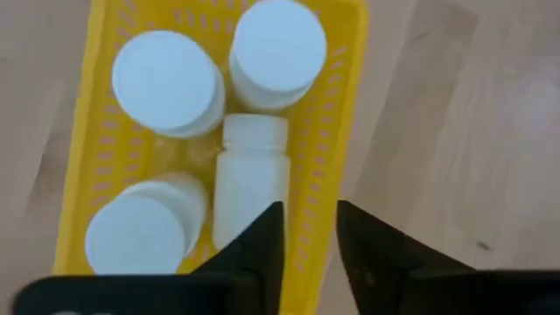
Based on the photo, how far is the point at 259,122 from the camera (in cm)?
13.8

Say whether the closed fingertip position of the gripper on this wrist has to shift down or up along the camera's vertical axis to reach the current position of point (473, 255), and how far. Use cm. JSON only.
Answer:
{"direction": "down", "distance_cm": 5.4}

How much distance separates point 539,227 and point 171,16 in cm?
30.6

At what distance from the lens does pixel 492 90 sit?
0.210 m

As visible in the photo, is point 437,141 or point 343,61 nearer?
point 343,61

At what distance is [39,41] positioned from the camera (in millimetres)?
166

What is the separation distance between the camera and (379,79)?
197mm

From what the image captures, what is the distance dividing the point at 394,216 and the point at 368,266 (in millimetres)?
141

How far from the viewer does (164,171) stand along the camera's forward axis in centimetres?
16.6

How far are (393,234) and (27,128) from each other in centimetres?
20.7

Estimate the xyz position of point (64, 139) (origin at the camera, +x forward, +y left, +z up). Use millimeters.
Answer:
(170, 132, 13)

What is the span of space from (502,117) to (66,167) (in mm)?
304

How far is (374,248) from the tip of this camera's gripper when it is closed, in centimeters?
4.1

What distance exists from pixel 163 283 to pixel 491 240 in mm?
257

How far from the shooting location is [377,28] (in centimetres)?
19.5

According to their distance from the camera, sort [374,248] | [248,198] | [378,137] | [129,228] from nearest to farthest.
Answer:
[374,248]
[129,228]
[248,198]
[378,137]

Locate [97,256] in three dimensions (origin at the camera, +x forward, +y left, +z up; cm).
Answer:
(11.1, 7.3, -3.8)

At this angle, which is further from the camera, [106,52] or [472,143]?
[472,143]

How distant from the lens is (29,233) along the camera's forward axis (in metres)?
0.170

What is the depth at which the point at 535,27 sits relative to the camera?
0.213 m

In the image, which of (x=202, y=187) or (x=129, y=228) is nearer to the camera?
(x=129, y=228)

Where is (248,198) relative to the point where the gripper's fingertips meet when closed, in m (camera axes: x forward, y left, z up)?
(0.029, 0.027, 0.001)

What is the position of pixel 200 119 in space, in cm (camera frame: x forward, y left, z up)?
(11.6, 3.3, 1.7)

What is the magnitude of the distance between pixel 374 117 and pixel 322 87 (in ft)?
0.191

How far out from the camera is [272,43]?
113 millimetres

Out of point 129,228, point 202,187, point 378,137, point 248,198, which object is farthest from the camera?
point 378,137

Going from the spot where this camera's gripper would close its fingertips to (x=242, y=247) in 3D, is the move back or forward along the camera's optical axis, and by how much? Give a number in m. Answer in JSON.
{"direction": "back", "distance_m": 0.040}
